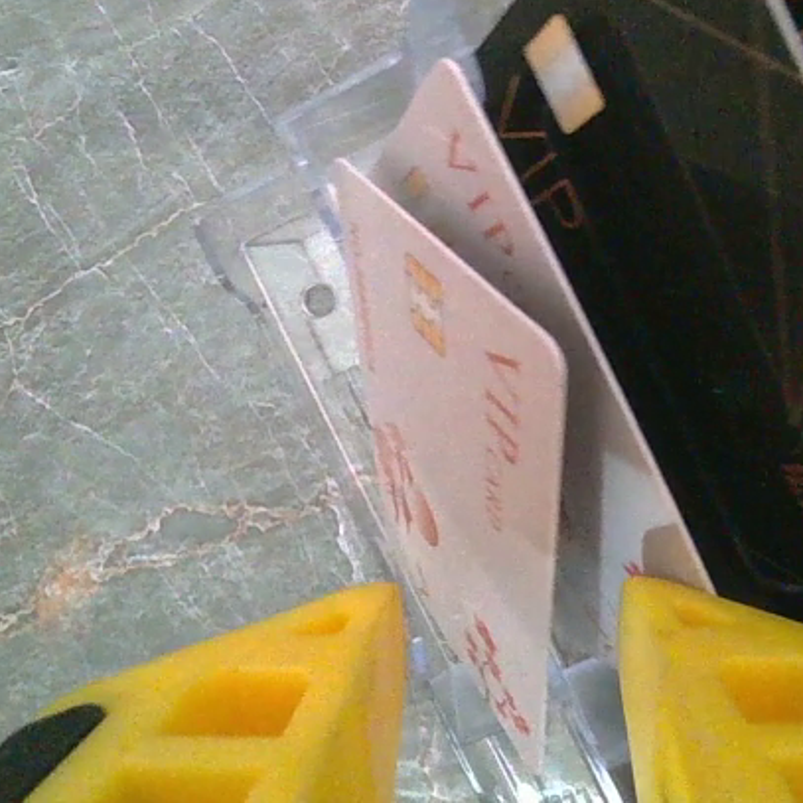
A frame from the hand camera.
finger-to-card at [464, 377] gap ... 3 cm
